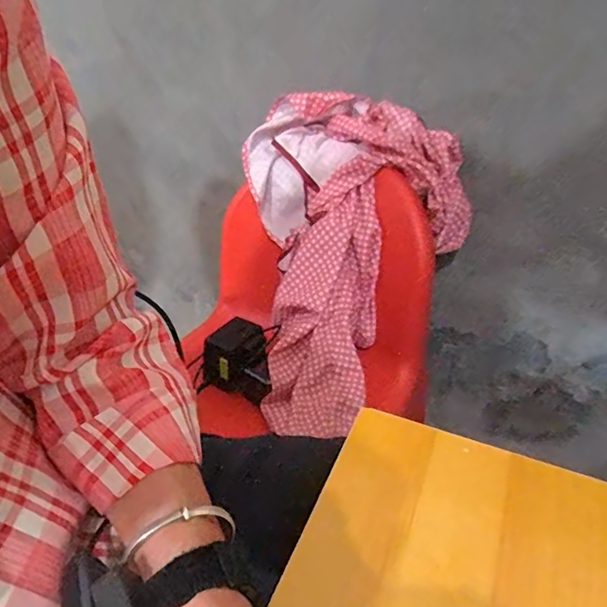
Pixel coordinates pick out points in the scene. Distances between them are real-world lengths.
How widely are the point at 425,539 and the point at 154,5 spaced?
0.784 m

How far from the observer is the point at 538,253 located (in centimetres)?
69.8

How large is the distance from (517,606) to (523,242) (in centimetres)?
52.9

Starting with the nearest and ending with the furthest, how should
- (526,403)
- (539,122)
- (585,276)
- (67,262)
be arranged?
1. (67,262)
2. (539,122)
3. (585,276)
4. (526,403)

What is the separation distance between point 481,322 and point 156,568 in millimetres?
680

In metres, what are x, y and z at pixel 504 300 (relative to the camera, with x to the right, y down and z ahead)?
(0.295, -0.003, 0.762)

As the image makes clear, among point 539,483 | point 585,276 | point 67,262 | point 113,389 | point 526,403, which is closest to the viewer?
point 67,262

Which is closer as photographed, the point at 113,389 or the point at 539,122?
the point at 113,389

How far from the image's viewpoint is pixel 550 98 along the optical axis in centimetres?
55.4

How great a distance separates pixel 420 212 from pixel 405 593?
18.31 inches

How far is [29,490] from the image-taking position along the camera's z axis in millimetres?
236

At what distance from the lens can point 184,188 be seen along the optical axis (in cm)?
89.4

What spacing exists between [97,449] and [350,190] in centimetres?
47.6

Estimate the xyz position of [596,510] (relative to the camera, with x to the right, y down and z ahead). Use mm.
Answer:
(170, 121, 298)

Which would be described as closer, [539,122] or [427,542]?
[427,542]

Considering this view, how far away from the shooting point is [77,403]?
26.1 cm

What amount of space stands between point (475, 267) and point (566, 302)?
0.128 m

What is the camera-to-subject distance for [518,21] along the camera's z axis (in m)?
0.528

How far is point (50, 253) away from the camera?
222mm

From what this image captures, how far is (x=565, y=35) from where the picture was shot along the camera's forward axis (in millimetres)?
468

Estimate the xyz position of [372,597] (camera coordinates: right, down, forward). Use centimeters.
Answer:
(3.5, 15.2, 25.4)

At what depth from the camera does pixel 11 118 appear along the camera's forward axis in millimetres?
193

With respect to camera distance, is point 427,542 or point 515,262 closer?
point 427,542
